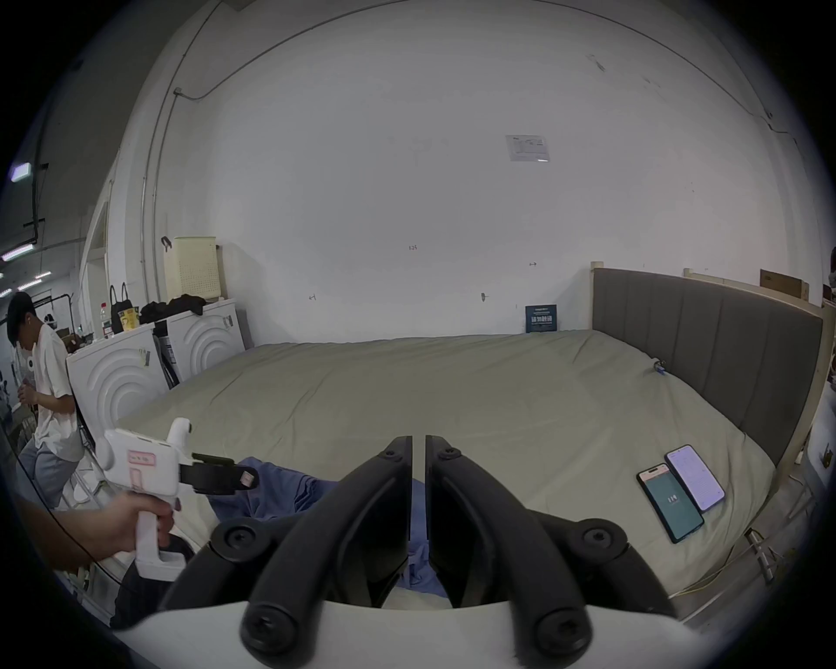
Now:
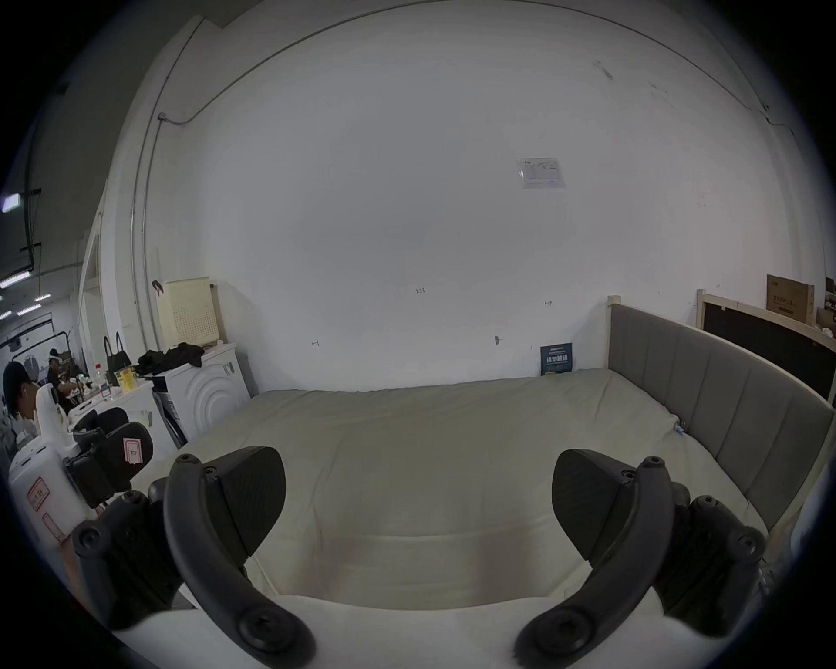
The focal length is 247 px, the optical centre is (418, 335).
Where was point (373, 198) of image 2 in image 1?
[374, 165]
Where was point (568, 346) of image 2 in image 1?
[553, 308]
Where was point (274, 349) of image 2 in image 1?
[271, 305]
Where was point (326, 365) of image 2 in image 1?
[320, 318]
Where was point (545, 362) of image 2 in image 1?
[530, 322]
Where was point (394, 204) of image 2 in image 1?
[392, 170]
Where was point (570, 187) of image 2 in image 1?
[556, 161]
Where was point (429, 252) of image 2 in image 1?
[422, 213]
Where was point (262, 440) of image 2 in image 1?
[252, 376]
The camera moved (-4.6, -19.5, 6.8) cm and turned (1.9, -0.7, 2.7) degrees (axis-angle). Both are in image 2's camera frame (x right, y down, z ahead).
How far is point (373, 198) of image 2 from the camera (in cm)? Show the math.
Match in image 1: (374, 165)
Lens distortion: too large to triangulate
Estimated depth ≈ 108.7 cm
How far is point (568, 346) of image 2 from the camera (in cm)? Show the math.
Match in image 1: (553, 308)
Lens distortion: too large to triangulate
Estimated depth ≈ 110.2 cm
